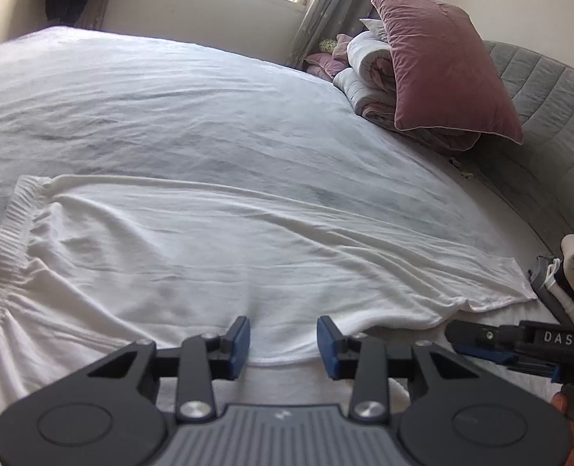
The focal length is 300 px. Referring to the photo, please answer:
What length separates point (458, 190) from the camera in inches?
24.29

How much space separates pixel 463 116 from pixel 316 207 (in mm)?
661

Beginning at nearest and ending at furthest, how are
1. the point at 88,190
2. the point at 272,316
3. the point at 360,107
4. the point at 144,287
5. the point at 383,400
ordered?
the point at 383,400 < the point at 144,287 < the point at 272,316 < the point at 88,190 < the point at 360,107

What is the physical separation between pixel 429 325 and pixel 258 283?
0.484 feet

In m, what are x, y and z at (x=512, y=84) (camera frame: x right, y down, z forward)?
(0.918, -0.625, 0.839)

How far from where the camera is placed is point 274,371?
0.15m

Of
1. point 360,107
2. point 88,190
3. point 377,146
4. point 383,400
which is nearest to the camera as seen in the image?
point 383,400

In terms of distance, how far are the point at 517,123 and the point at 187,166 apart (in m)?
0.89

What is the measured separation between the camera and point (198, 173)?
11.03 inches

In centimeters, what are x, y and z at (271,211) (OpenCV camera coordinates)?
(-1.4, -1.9, 27.0)

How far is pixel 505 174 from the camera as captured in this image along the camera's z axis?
2.636 ft

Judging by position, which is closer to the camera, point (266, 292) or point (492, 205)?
point (266, 292)

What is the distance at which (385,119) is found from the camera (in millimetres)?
871

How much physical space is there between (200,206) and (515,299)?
1.459 feet

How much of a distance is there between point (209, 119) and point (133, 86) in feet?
0.60

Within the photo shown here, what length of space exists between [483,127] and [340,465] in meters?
0.90

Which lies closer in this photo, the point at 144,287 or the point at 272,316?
the point at 144,287

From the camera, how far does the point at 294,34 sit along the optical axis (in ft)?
6.46

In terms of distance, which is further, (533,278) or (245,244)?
(533,278)

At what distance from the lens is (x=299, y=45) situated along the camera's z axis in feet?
6.25

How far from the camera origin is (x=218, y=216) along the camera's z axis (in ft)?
0.78

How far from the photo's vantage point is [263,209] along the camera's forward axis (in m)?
0.27

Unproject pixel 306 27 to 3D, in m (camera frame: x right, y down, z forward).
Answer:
(0.146, -1.524, 1.815)
